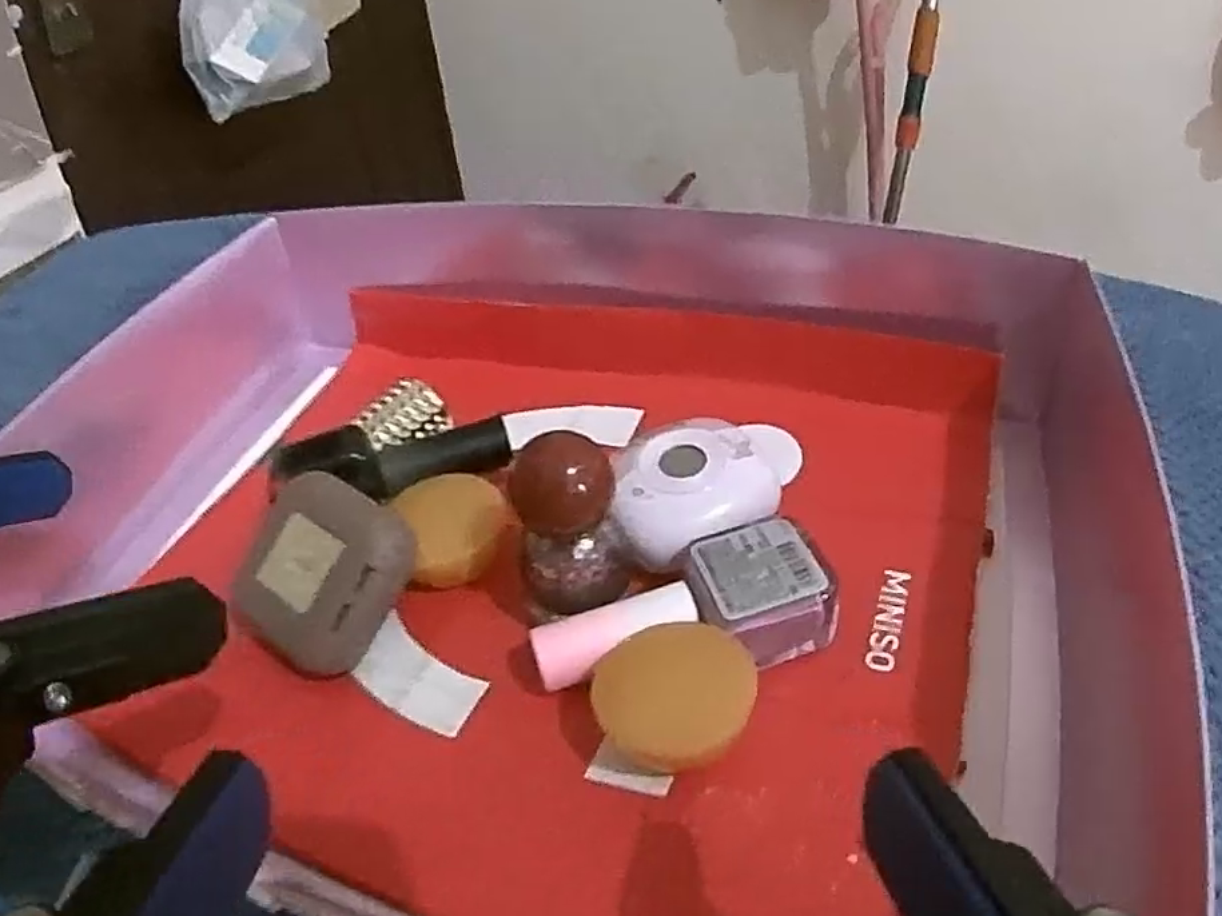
The tan disc at (676, 689) — depth? Roughly is fine. Answer: 18 centimeters.
Check whether the width of the tan disc at (676, 689) is under 2 centimeters. (Y/N) Answer: N
